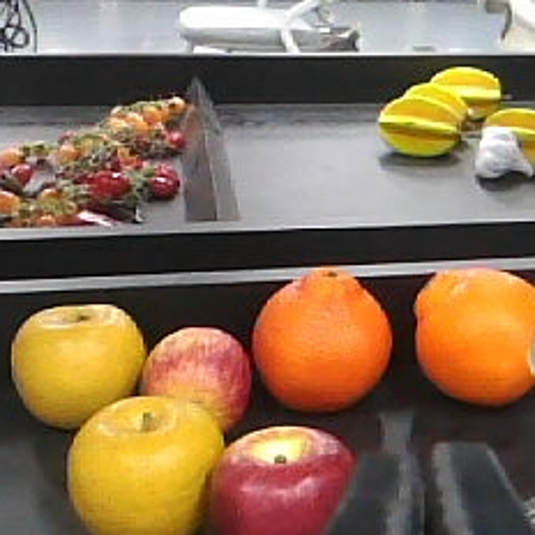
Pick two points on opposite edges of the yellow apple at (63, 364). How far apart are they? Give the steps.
Real size: about 8.0 cm
Edges: (19, 392), (133, 322)
Size in pixels = sqrt((133 - 19)^2 + (392 - 322)^2) = 134 px
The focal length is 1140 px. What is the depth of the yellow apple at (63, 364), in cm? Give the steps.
Depth = focal length * real size / size in pixels = 1140 * 8.0 / 134 = 68.1 cm
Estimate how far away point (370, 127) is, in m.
1.49
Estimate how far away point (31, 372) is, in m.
0.71
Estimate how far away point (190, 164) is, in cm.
126.7
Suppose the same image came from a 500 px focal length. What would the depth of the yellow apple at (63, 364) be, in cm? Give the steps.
Depth = focal length * real size / size in pixels = 500 * 8.0 / 134 = 29.9 cm
